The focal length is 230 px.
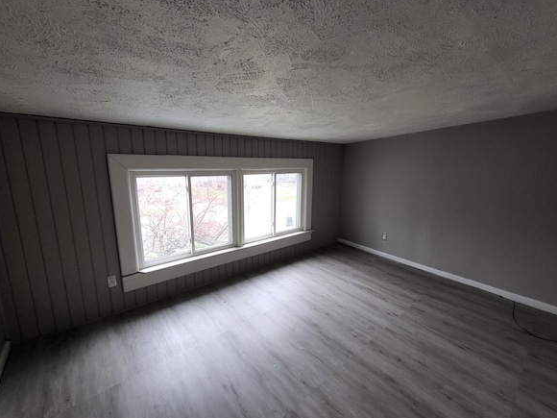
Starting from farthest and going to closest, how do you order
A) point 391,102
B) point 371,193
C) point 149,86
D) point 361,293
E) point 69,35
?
point 371,193, point 361,293, point 391,102, point 149,86, point 69,35

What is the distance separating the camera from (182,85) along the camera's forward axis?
124cm

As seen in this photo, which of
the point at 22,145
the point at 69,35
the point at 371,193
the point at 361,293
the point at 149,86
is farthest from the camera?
the point at 371,193

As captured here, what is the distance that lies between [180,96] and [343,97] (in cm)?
103

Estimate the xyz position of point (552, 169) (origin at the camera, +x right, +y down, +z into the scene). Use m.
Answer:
(2.88, -0.41, 2.28)

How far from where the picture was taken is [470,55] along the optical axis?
95 cm

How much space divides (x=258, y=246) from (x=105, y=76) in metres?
2.79

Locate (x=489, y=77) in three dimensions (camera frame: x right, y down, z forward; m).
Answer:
(1.17, -0.73, 1.21)

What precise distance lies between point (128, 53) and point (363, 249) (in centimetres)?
429

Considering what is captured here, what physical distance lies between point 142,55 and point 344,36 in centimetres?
77

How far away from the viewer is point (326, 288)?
3.06m

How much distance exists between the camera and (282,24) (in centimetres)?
73

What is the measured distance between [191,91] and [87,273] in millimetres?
2162

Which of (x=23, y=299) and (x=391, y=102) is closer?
(x=391, y=102)

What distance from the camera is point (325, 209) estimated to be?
4.46 meters

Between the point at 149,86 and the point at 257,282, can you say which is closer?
the point at 149,86

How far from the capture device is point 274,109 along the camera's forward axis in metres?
1.78

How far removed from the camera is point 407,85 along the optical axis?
1.29 meters

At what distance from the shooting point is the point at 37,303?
222cm

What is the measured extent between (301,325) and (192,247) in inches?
64.7

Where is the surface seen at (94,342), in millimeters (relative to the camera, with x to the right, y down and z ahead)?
(-1642, 1195, 2219)

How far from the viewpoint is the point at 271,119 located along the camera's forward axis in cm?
218

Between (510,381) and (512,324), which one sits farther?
(512,324)
